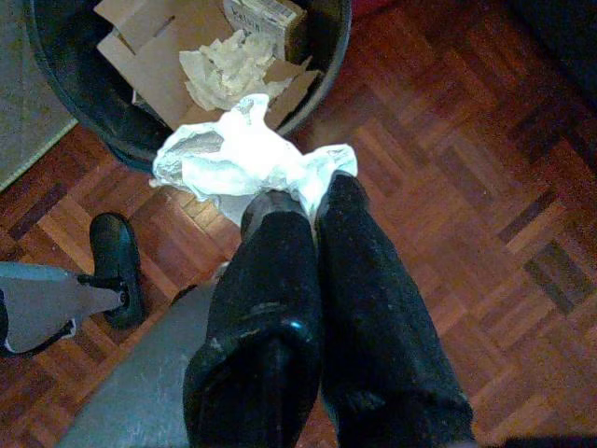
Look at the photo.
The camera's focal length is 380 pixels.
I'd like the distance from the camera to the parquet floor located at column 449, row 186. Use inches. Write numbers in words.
twenty-five inches
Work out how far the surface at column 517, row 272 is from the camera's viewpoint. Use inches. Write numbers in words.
twenty-six inches
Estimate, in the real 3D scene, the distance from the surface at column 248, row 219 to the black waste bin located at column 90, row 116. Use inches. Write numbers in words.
fourteen inches
